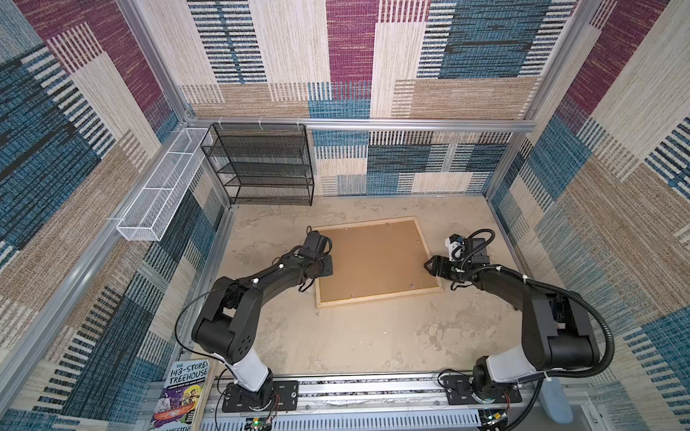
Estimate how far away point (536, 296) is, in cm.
47.9
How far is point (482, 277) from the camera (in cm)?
68.0
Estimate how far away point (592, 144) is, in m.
0.735
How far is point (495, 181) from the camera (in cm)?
121.4
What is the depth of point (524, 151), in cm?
102.6
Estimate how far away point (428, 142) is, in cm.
107.7
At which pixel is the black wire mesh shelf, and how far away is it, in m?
(255, 163), 1.124 m
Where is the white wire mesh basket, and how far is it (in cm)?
(181, 162), 87.3 cm
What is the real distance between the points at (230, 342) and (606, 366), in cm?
59.0
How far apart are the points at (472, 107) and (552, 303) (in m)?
0.725
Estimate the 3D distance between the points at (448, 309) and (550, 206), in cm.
47.9
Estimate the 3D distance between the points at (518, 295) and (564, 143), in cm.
58.0
